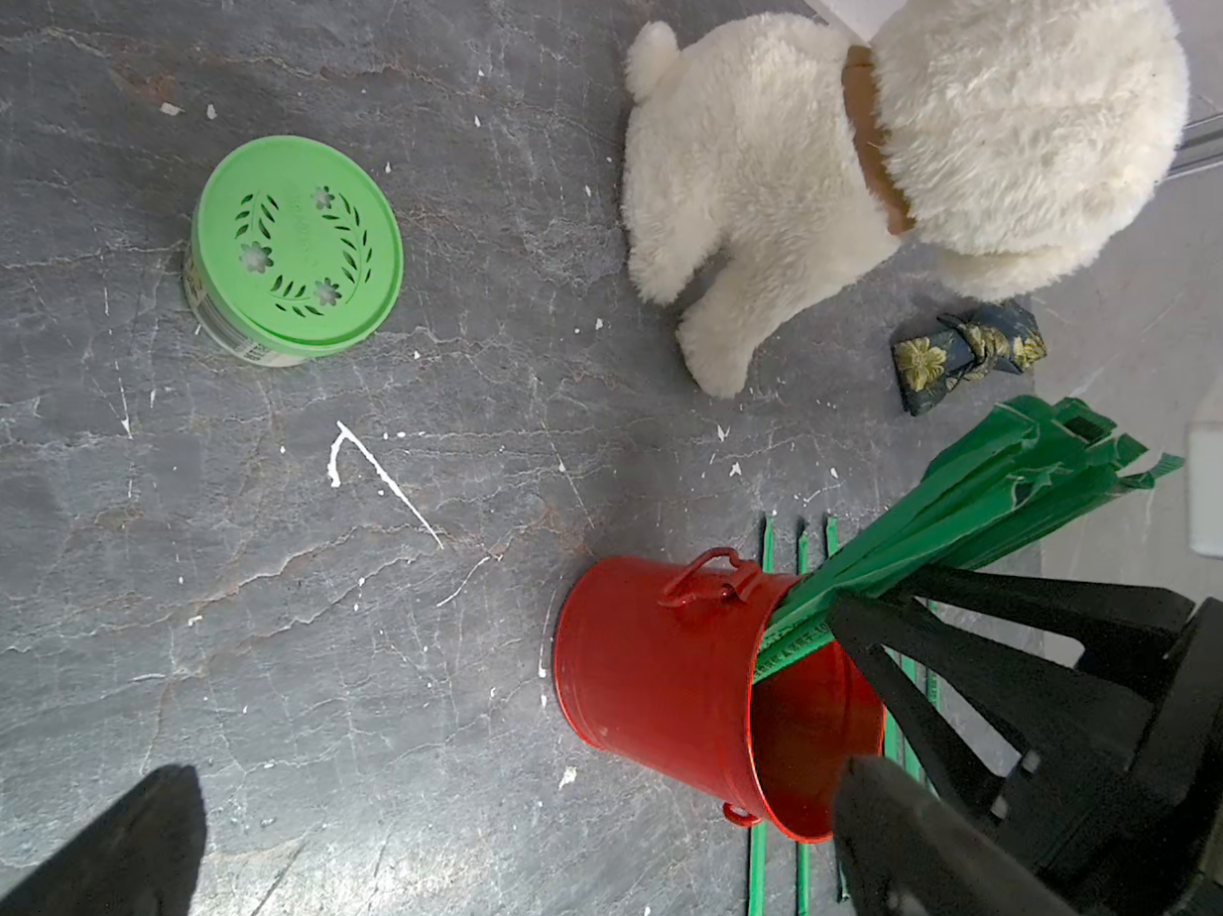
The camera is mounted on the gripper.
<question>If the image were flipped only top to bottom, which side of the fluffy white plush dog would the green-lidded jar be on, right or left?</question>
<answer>left</answer>
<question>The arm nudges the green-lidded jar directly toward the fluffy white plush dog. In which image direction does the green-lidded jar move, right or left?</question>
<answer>right</answer>
